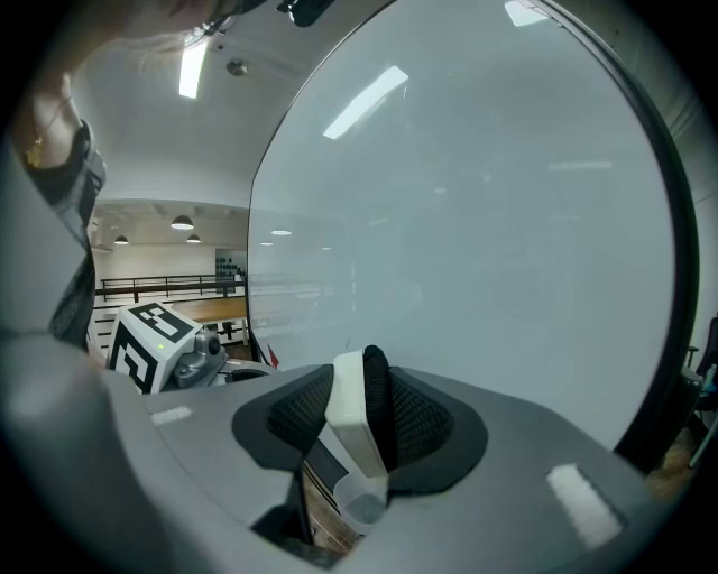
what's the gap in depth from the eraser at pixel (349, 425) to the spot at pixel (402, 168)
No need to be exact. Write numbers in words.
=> two inches
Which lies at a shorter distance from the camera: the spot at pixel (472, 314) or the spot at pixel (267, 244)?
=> the spot at pixel (472, 314)
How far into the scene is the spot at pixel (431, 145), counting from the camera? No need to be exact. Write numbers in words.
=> four inches
